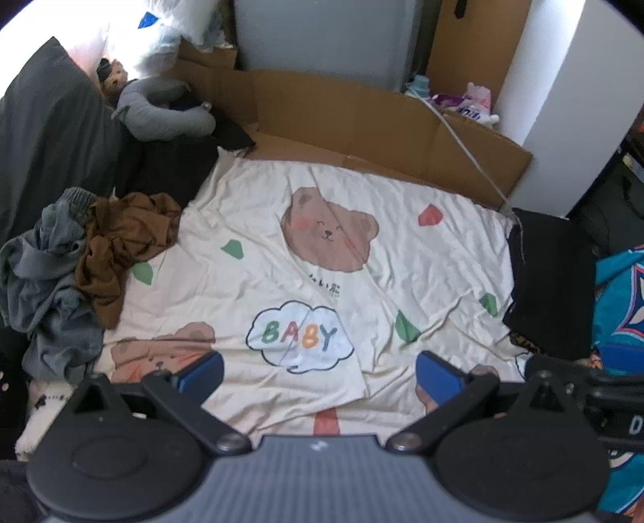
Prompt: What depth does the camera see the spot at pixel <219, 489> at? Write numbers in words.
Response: four centimetres

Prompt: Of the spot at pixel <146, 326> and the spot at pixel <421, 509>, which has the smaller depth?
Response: the spot at pixel <421, 509>

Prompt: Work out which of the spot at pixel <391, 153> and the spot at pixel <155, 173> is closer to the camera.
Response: the spot at pixel <155, 173>

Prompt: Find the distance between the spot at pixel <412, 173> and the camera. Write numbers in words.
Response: seventy-three centimetres

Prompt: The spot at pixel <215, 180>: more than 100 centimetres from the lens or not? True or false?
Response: false

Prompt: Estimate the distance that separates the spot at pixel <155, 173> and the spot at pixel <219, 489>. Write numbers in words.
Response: seventy-three centimetres

